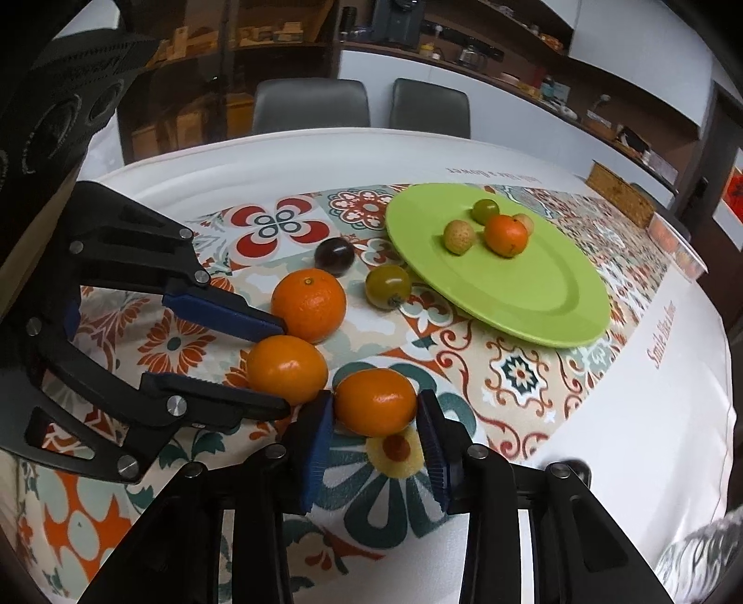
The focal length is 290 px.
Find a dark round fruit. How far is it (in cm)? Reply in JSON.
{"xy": [334, 254], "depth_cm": 17.1}
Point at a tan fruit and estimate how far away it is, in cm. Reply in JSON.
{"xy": [458, 233], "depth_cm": 20.5}
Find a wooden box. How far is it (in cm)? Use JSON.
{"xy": [602, 177], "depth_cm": 62.3}
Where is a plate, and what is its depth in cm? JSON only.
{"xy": [548, 296], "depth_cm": 20.5}
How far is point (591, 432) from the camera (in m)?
0.135
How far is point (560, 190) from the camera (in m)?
0.490
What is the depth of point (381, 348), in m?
0.157
